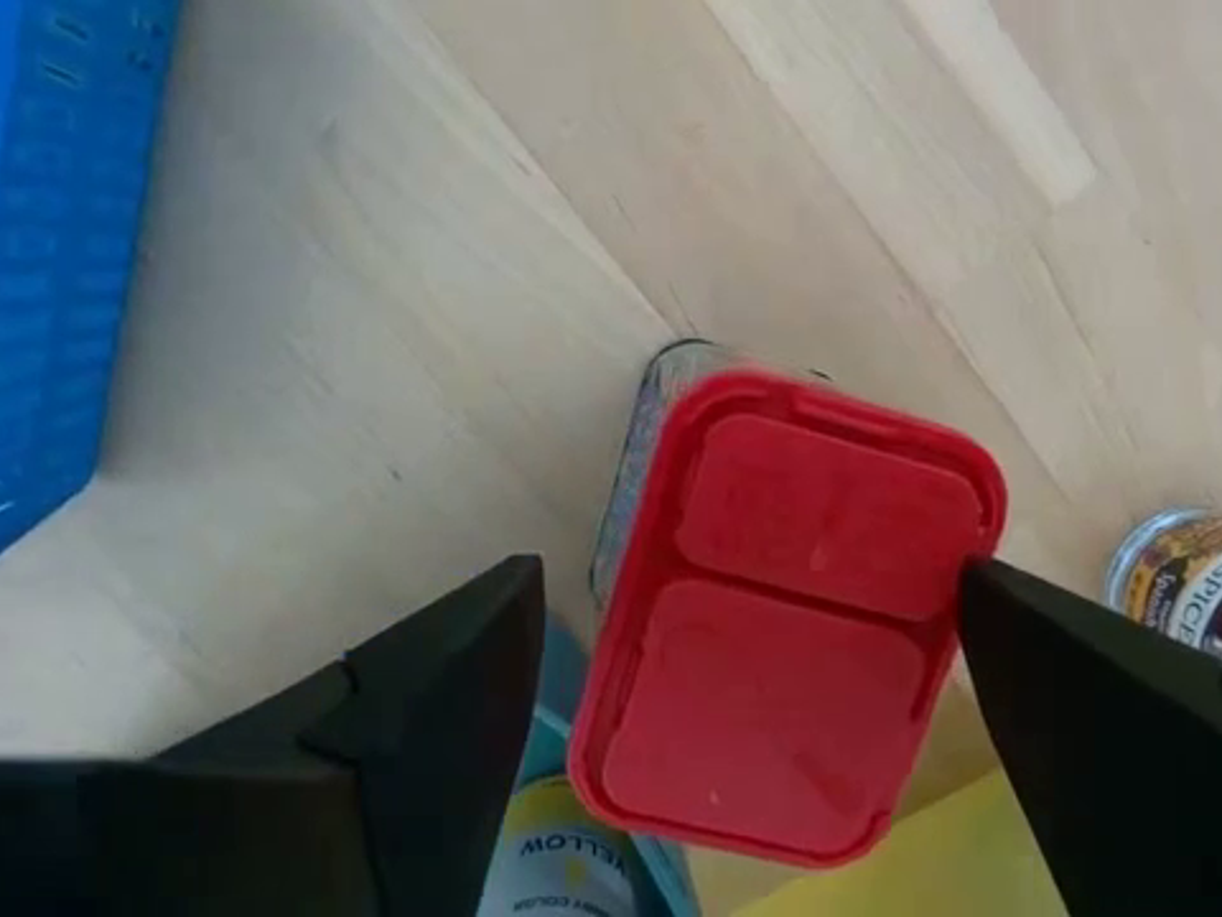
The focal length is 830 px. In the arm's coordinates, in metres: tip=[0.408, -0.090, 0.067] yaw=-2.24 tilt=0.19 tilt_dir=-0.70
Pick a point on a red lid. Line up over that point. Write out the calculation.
Red lid: pixel (821, 510)
Where the gripper would land: (764, 598)
Gap right in the image ≈ 0.006 m
Gap up in the image ≈ 0.013 m
Image right, in the arm's axes = (cos(yaw), sin(yaw)) = (cos(-2.24), sin(-2.24)) = (-0.620, -0.784)
Image up, in the arm's axes = (-sin(yaw), cos(yaw)) = (0.784, -0.620)
Move = gap right × image right + gap up × image up = 0.006 × (-0.620, -0.784) + 0.013 × (0.784, -0.620) = (0.006, -0.013) m
New position = tip + move = (0.408, -0.090) + (0.006, -0.013) = (0.414, -0.103) m
Distance to move = √(0.006² + (-0.013)²) = 0.014 m
Lined up already (within 0.02 m)? 0.014 < 0.02, so yes
